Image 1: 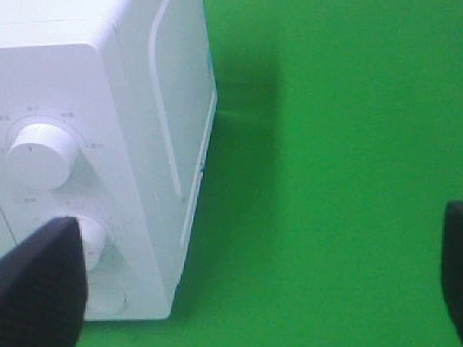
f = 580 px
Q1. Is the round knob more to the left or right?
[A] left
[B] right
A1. [A]

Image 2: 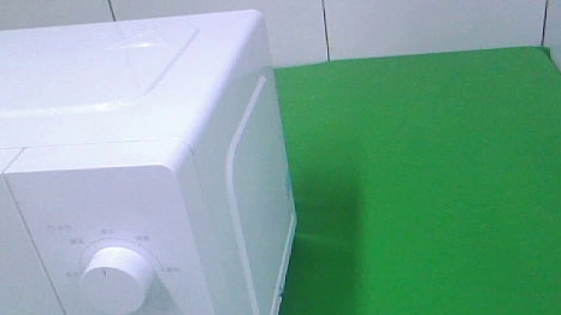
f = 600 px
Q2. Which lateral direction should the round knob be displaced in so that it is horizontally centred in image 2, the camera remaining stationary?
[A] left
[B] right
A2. [B]

